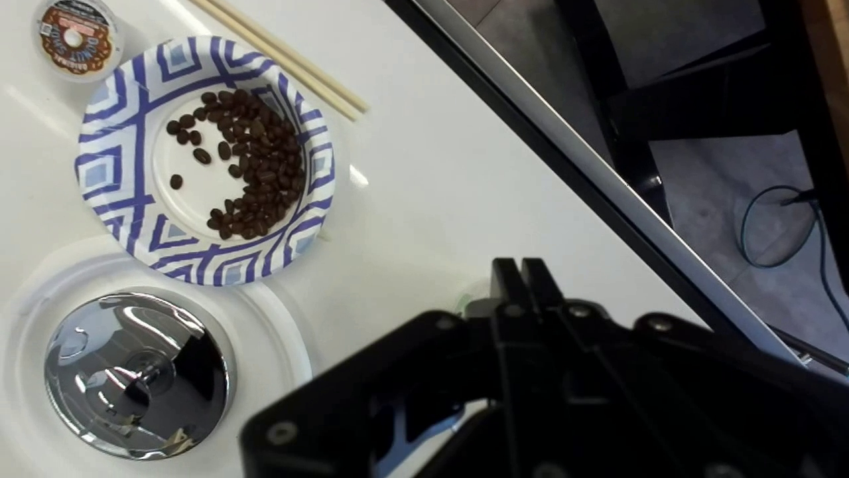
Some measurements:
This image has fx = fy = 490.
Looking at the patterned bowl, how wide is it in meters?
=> ~0.149 m
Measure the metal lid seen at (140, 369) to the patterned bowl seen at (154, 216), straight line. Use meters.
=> ~0.113 m
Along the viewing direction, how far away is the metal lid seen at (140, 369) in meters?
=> ~0.345 m
